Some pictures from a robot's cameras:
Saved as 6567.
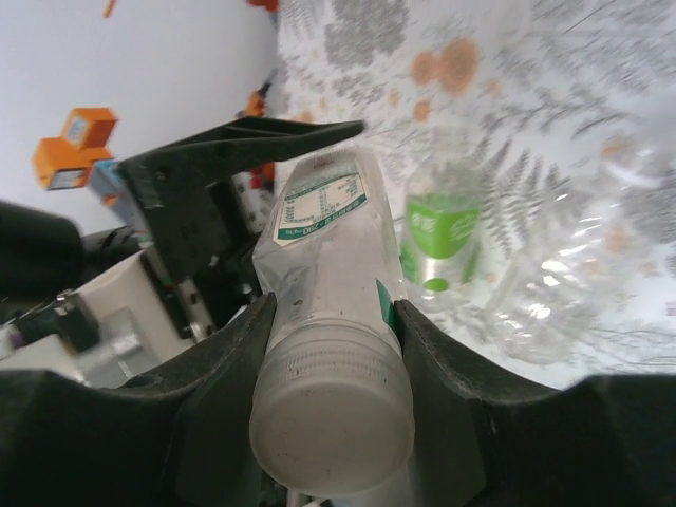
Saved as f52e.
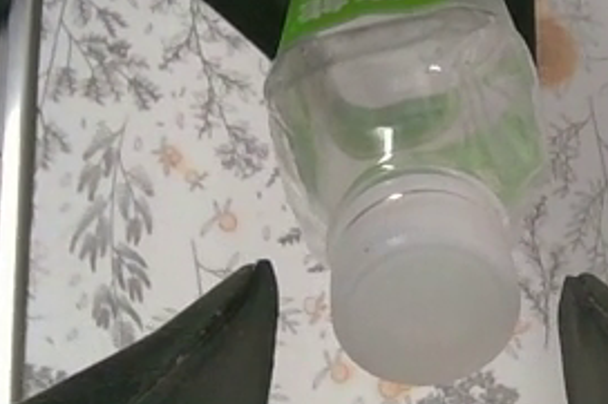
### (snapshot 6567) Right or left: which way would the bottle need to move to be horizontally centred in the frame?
left

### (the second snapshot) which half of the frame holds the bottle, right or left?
right

